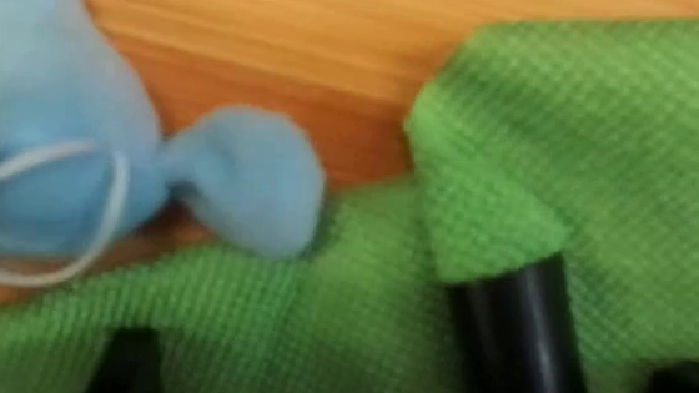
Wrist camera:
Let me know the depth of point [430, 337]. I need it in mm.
Looks like 151mm.

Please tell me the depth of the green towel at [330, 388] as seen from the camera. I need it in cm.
The depth is 15.2cm.

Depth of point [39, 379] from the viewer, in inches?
Close to 5.8in.

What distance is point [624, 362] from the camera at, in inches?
Around 6.0in.

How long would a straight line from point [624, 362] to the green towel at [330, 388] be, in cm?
Best guess: 4.8cm.

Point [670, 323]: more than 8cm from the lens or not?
yes

